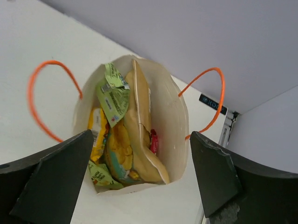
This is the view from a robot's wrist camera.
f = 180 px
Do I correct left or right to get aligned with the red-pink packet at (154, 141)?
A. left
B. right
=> B
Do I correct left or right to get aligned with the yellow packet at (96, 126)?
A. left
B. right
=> A
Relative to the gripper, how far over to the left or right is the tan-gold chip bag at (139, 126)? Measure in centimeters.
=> 0.9 centimetres to the left.
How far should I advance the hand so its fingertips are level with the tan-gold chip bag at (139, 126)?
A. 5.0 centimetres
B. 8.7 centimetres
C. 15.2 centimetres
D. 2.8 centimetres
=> B
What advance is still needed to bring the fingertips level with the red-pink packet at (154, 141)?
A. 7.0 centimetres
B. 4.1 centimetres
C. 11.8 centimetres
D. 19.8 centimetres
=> C
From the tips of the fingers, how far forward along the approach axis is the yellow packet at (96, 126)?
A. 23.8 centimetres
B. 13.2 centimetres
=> B
